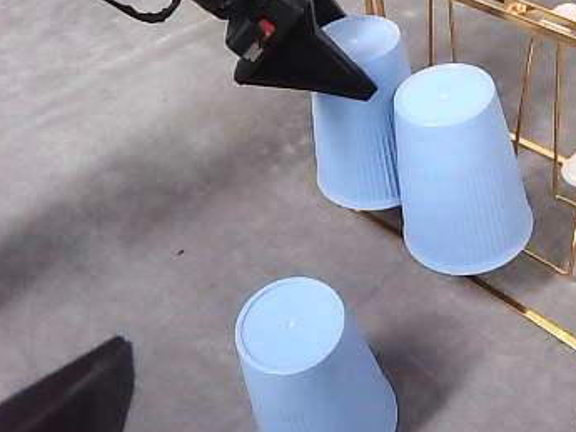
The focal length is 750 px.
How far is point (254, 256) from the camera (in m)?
0.544
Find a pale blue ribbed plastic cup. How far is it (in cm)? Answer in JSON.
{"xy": [321, 397], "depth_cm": 36.7}
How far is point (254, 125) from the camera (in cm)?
63.7
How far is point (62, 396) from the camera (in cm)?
10.0
